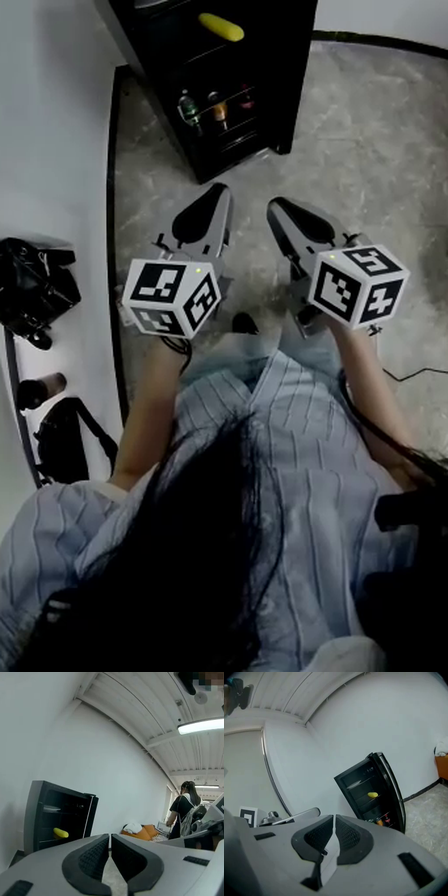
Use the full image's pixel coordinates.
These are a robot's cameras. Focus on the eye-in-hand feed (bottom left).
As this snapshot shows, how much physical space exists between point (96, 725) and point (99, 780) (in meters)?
1.045

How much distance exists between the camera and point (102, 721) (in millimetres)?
1445

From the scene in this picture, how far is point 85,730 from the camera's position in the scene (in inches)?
48.41

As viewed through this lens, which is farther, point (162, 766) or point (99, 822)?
point (162, 766)

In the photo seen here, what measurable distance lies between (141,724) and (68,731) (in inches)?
60.05

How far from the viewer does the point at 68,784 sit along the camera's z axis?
1049mm

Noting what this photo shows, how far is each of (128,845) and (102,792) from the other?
1301mm

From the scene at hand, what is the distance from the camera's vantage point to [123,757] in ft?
5.524

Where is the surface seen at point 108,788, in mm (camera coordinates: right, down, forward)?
(-57, 75, 1428)

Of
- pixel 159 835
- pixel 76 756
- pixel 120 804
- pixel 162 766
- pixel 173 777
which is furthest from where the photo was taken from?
pixel 173 777

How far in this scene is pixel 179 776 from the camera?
2758mm

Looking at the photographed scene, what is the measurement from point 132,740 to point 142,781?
3.411 ft

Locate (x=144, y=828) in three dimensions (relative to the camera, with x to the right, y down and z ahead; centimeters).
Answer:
(79.3, 104.4, 168.3)

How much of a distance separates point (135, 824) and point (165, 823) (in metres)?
1.554

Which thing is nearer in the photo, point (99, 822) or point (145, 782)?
point (99, 822)

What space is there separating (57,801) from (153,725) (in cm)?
222.9

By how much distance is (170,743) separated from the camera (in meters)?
1.802

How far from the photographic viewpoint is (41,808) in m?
0.302

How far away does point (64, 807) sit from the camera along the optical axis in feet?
2.010

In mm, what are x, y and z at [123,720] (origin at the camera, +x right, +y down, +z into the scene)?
(249, -1376, 1546)

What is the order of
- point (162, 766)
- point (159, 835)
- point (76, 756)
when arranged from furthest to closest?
point (162, 766) → point (159, 835) → point (76, 756)

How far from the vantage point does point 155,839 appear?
1.535m

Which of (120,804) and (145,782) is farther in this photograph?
(145,782)
